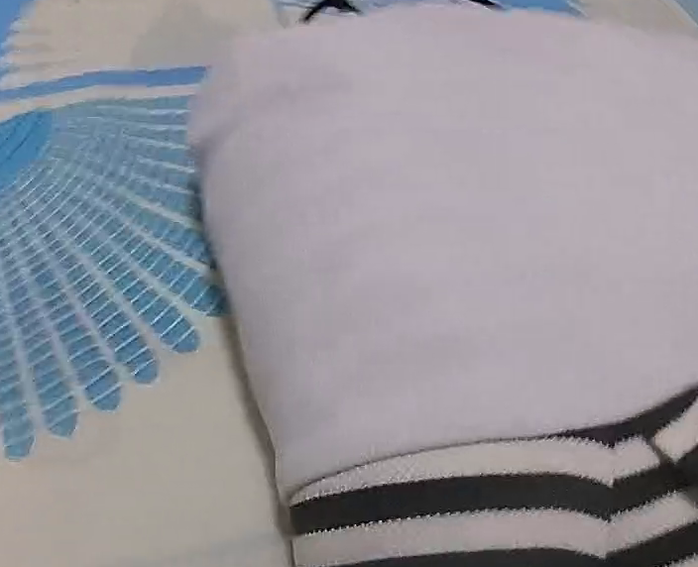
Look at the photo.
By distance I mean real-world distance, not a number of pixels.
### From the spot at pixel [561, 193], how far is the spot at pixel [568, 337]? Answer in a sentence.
Going straight from the spot at pixel [561, 193] to the spot at pixel [568, 337] covers 0.042 m.

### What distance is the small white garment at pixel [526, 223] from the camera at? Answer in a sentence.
The range from the camera to the small white garment at pixel [526, 223] is 0.175 m.

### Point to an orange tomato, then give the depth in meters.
I can't spot any orange tomato.

